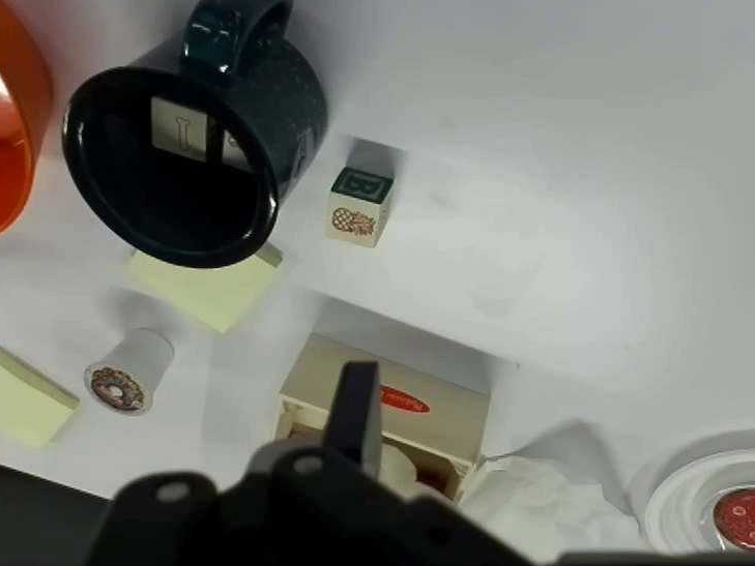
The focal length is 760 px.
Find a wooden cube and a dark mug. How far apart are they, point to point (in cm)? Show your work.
Wooden cube: pixel (361, 189), depth ≈ 42.2 cm
Dark mug: pixel (154, 181), depth ≈ 39.7 cm
Difference across the image ≈ 10.5 cm
Depth difference = 42.2 − 39.7 = 2.5 cm
Total distance = √(difference across the image² + depth difference²) = √(10.5² + 2.5²) = 10.8 cm
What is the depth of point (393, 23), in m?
0.383
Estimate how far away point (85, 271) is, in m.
0.529
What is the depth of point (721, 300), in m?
0.440
